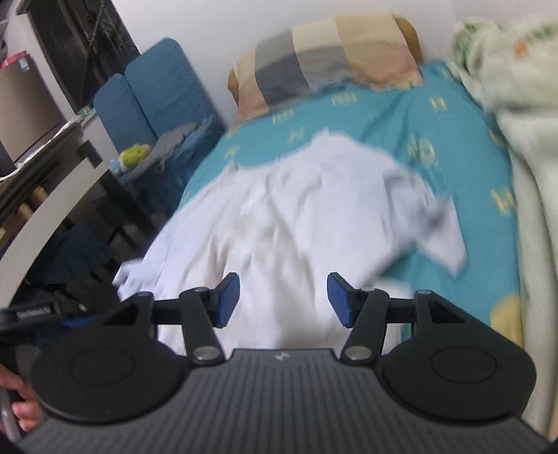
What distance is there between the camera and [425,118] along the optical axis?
454 mm

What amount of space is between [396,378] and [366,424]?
1.5 cm

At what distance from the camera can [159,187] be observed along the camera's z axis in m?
1.008

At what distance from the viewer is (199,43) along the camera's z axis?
38.13 inches

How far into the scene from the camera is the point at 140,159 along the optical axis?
108.2 cm

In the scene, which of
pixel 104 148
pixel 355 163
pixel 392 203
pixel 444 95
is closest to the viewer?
pixel 392 203

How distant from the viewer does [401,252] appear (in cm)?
27.5

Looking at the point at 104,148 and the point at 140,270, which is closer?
the point at 140,270

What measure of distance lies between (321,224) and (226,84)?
3.484 feet

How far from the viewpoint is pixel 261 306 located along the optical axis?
27.1 cm

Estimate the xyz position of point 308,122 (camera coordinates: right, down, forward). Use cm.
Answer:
(6.2, -24.7, 62.6)

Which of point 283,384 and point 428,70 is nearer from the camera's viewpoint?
point 283,384

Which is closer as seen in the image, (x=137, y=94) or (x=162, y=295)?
(x=162, y=295)

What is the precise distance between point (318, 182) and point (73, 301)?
118.9cm

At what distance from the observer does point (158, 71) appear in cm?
105.1

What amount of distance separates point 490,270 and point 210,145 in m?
1.042

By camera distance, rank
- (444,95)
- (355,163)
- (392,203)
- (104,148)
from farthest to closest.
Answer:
(104,148), (444,95), (355,163), (392,203)

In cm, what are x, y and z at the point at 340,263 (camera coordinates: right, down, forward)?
(6.2, 4.8, 27.6)

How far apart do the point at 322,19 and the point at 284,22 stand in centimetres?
15.5

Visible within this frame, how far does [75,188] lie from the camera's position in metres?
0.588

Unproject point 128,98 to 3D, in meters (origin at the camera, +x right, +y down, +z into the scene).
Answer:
(-0.839, -0.653, 1.113)

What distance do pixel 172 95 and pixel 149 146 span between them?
0.285 meters

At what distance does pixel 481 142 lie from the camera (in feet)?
1.113
